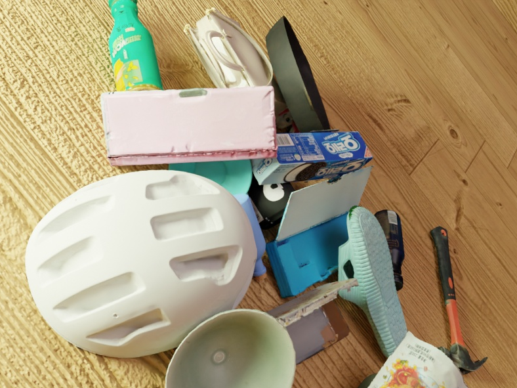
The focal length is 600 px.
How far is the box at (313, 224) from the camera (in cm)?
98.3
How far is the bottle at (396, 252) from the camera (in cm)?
110.9
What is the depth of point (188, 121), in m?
0.761
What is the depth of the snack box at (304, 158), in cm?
94.0
